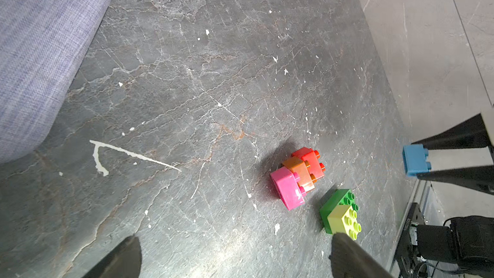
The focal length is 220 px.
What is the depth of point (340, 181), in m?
0.346
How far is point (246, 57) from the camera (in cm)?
27.0
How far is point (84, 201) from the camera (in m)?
0.140
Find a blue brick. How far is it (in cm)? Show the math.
Location: (416, 160)
Endpoints: (414, 144), (418, 173)
Size in the image = sqrt((418 - 414)**2 + (173 - 144)**2) = 29 px
Physical size ~ 3.4 cm
Distance = focal length * physical size / size in the image = 220 * 3.4 / 29 = 25.8 cm
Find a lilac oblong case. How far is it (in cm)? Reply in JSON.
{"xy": [2, 51], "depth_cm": 10.4}
